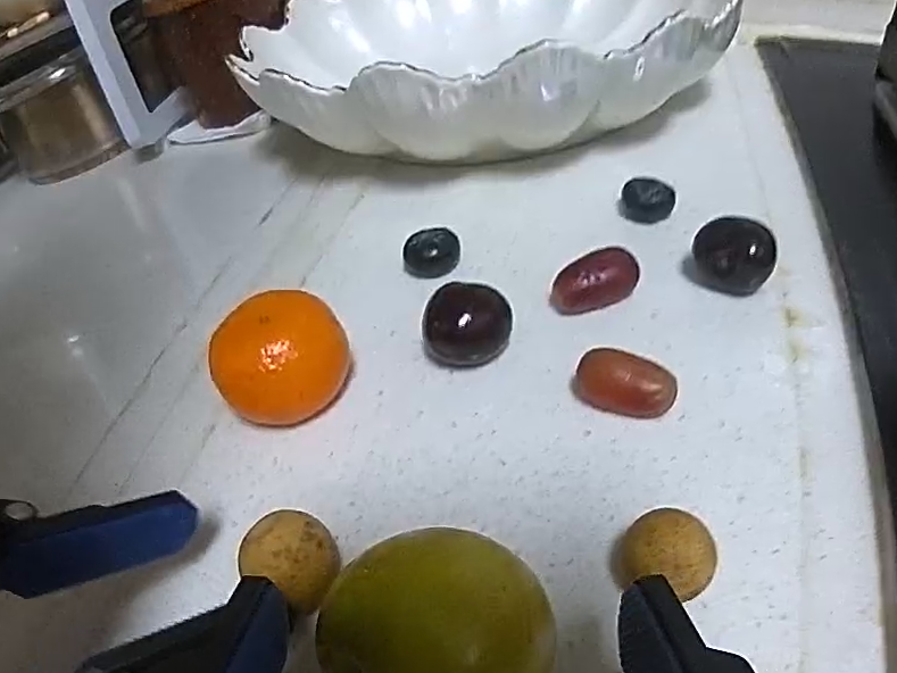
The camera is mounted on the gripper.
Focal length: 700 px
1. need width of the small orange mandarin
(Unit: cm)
4.3 centimetres.
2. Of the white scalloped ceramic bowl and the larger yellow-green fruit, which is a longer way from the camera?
The white scalloped ceramic bowl.
